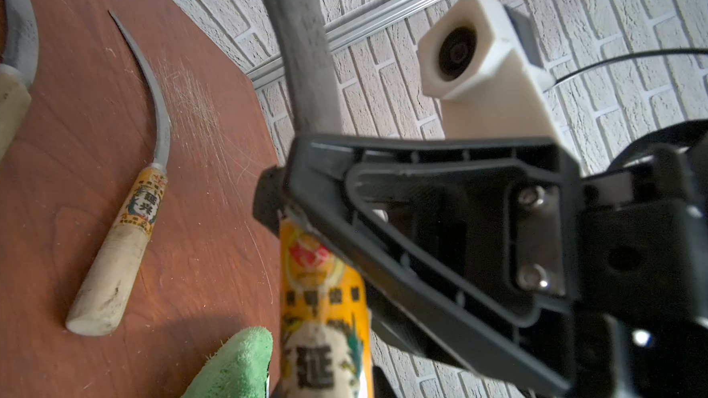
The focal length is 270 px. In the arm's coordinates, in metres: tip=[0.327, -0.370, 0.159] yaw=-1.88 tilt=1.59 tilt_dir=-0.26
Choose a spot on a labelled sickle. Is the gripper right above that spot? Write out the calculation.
Labelled sickle: at (119, 258)
Going straight down, the gripper lands at: (334, 376)
Gap right in the image: about -0.052 m
Gap up in the image: about 0.075 m
Image right, in the arm's axes = (cos(yaw), sin(yaw)) = (cos(-1.88), sin(-1.88)) = (-0.304, -0.953)
Image up, in the arm's axes = (-sin(yaw), cos(yaw)) = (0.953, -0.304)
Move = gap right * image right + gap up * image up = -0.052 * (-0.304, -0.953) + 0.075 * (0.953, -0.304) = (0.087, 0.027) m
New position = tip + move = (0.327, -0.370) + (0.087, 0.027) = (0.414, -0.343) m
Length of the move = sqrt(0.087^2 + 0.027^2) = 0.091 m
Lined up (within 0.02 m)? 0.091 >= 0.02, so no
